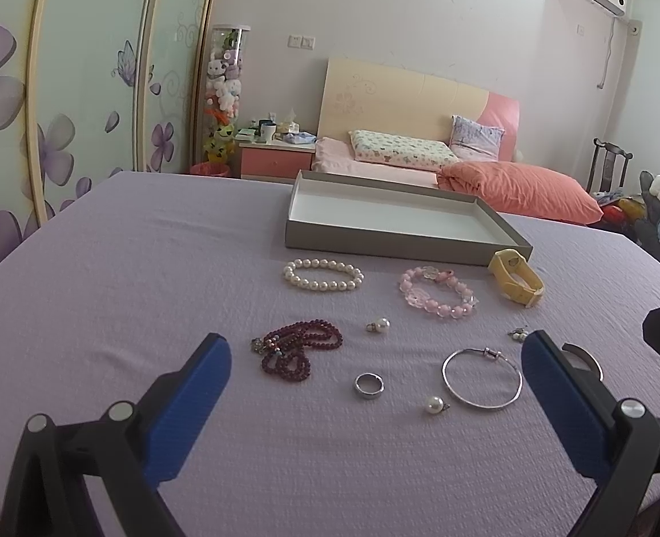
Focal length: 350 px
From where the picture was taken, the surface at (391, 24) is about 1.92 m away.
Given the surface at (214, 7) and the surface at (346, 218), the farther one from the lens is the surface at (214, 7).
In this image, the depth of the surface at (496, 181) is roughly 1.28 m.
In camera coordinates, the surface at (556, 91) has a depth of 2.15 m.
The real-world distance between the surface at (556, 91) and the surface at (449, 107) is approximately 1.06 m.
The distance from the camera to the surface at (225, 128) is 2.06 m.
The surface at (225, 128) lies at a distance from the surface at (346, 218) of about 1.90 m.
